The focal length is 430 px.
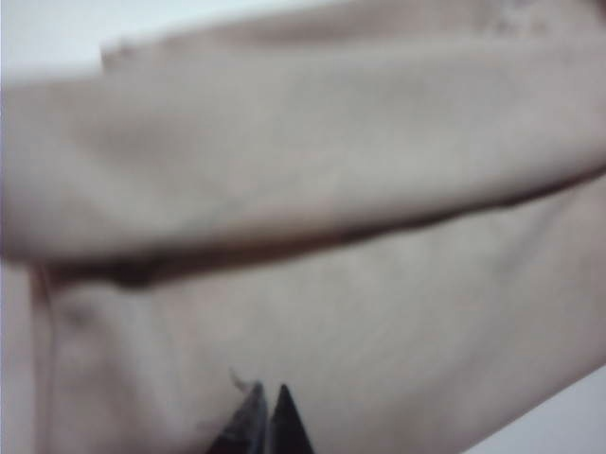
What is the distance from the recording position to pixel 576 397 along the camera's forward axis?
21.7 centimetres

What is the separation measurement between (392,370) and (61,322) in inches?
4.91

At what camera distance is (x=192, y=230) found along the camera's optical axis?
16.2 cm

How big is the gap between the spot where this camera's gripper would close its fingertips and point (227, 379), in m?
0.070

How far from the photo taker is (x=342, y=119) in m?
0.198

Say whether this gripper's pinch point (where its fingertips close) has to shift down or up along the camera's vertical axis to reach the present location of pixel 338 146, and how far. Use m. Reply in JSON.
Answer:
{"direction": "up", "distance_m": 0.075}

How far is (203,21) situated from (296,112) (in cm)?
5.5

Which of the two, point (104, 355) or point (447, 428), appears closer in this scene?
point (104, 355)

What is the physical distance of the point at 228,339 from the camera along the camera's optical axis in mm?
164

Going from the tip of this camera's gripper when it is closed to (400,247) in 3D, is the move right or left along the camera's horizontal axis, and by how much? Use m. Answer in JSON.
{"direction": "right", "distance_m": 0.050}

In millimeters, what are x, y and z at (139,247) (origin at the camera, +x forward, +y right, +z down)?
(157, -62, 7)

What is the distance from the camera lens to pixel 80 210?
5.92 inches

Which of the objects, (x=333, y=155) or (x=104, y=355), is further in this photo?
(x=333, y=155)

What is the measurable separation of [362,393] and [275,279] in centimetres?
5.7

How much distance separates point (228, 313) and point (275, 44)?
126 mm

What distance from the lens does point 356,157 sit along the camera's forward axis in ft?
0.629

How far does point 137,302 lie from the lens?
0.157m

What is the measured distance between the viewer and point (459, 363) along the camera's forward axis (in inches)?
7.40

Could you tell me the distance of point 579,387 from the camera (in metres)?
0.219

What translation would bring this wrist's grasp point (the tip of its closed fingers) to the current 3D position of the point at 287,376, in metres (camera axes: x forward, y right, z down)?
(0.071, 0.000, 0.019)

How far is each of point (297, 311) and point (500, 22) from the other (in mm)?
210

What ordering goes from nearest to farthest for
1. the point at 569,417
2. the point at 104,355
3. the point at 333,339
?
the point at 104,355, the point at 333,339, the point at 569,417

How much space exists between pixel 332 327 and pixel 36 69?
15.1 centimetres

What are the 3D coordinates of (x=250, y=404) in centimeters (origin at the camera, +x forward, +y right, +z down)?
(8.7, -1.2, 3.6)

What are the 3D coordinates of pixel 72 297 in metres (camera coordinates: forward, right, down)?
(0.149, -0.082, 0.024)

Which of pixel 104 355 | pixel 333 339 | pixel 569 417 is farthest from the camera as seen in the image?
pixel 569 417

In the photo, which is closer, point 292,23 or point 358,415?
point 358,415
